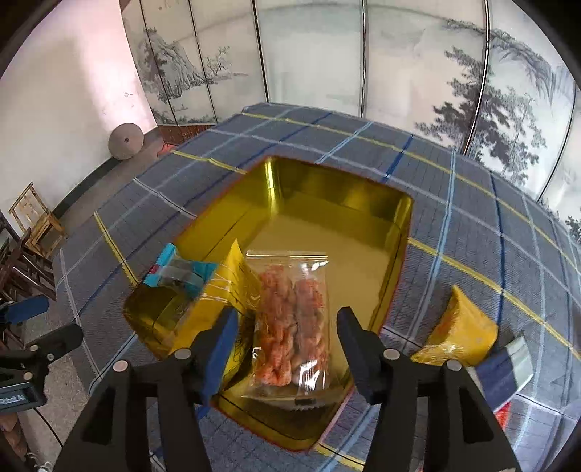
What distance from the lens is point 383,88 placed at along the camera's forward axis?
676mm

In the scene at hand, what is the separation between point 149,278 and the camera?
0.500 feet

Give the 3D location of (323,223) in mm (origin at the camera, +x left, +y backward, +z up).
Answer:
(-42, -244, 30)

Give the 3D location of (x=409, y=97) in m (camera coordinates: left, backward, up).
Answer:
(-0.497, -0.637, 0.617)

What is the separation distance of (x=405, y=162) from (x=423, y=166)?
3.6 centimetres

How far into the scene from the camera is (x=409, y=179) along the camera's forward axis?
0.955 ft

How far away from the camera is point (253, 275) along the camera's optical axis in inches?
5.70

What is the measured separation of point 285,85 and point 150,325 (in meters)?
1.14

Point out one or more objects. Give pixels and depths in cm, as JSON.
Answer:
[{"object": "plaid cloth", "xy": [472, 225], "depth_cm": 22.8}]

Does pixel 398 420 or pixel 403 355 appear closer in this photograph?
pixel 398 420

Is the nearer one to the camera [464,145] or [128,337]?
[128,337]

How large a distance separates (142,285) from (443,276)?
285 millimetres

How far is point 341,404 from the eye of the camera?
3.81 inches

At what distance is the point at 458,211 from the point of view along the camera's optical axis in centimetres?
24.5

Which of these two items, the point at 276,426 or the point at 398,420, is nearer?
the point at 398,420

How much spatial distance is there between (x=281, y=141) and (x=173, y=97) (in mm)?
1587

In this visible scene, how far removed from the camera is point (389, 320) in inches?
6.78

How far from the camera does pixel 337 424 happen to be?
0.12m
